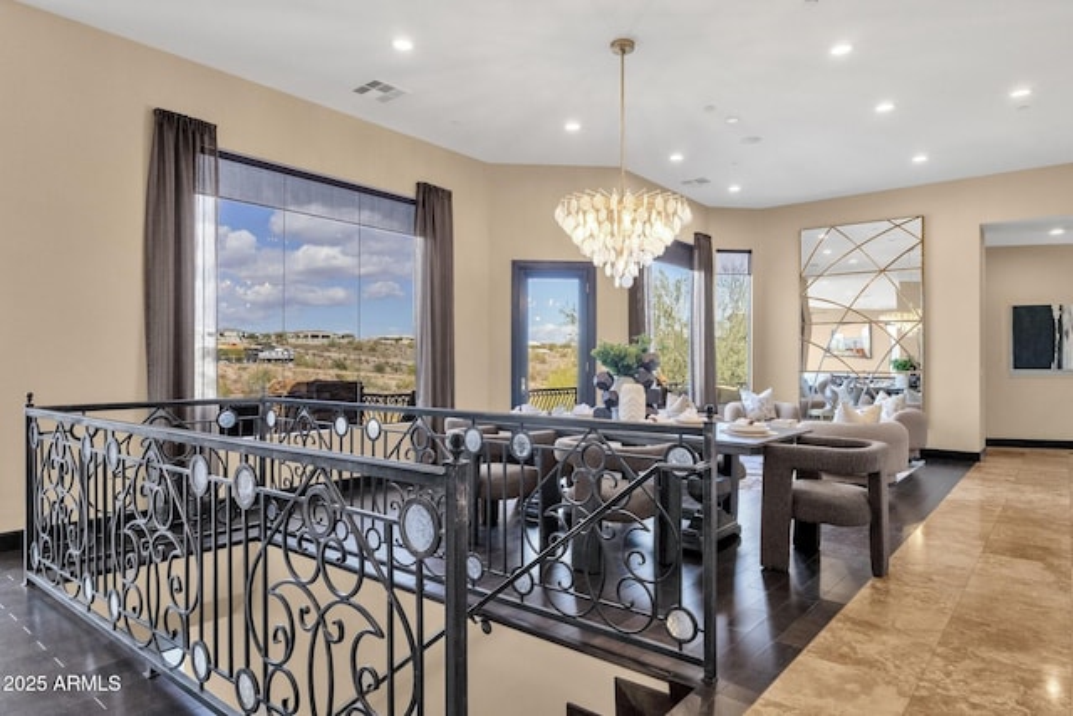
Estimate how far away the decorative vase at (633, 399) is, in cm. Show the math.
Edges: (632, 382), (632, 421)
Physical size ≈ 26.8 cm
Apparent size = 421 - 382 = 39 px
Focal length ≈ 620 px
Depth = focal length * physical size / apparent size = 620 * 26.8 / 39 = 426.1 cm
